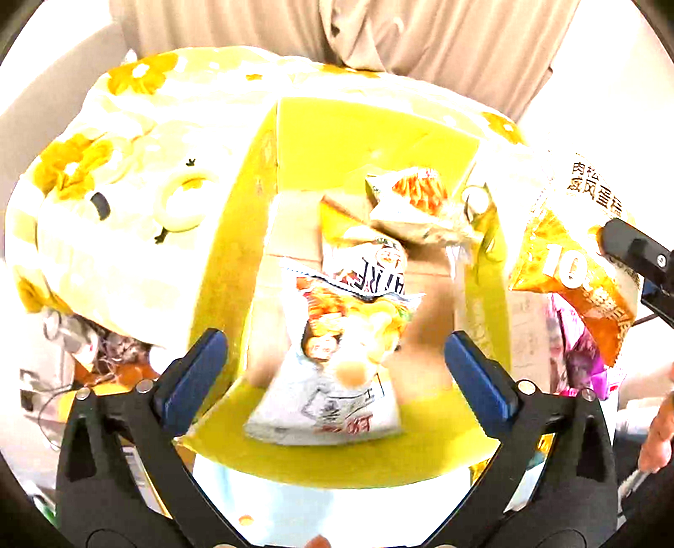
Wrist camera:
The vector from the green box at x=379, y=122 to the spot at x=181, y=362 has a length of 0.26 m.
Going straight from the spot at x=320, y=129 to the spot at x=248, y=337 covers 0.21 m.
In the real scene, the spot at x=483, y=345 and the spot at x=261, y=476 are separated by 0.21 m, point to point.
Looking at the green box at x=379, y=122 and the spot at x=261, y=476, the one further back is the green box at x=379, y=122.
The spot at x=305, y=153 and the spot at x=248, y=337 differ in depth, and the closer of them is the spot at x=248, y=337.
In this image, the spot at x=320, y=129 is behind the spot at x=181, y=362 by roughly 0.16 m.
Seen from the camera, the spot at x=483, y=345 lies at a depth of 0.21 m.
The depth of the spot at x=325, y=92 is 0.70 m.
